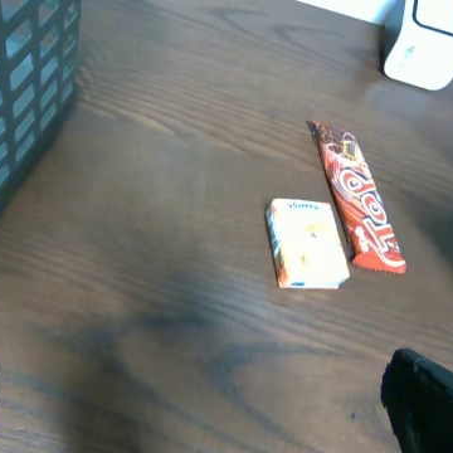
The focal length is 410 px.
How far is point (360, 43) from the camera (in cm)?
55.4
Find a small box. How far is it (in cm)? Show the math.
Pixel: (302, 227)
Edge pixels: (299, 200), (315, 288)
Apparent size = √((315 - 299)² + (288 - 200)²) = 89 px
True size ≈ 7.6 cm
Depth = focal length · true size / apparent size = 410 · 7.6 / 89 = 35.0 cm
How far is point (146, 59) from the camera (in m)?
0.45
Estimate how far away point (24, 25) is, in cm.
22.8
